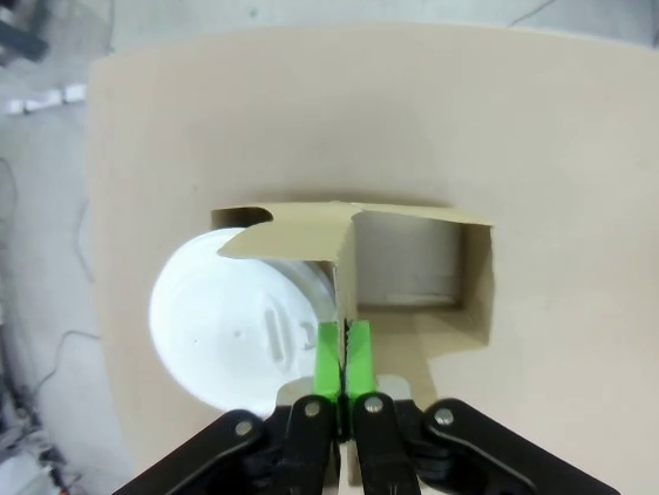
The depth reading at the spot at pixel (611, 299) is 14.0 in.
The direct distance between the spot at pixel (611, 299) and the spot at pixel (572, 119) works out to 7.1 in.
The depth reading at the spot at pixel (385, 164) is 14.2 in.
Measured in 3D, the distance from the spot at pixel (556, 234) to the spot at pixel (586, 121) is 4.4 in.
